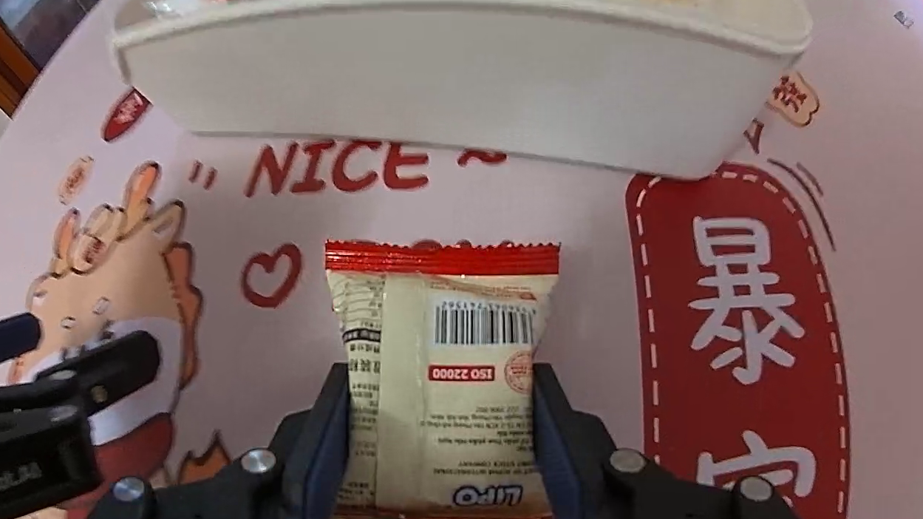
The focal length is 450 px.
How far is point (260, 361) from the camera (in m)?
0.17
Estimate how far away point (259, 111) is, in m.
0.20
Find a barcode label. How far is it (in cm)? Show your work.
Pixel: (461, 323)
Edges: (434, 322), (534, 324)
Size in pixels = √((534 - 434)² + (324 - 322)²) = 100 px
Real size ≈ 2.6 cm
Depth = focal length · real size / size in pixels = 450 · 2.6 / 100 = 11.7 cm
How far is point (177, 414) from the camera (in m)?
0.16
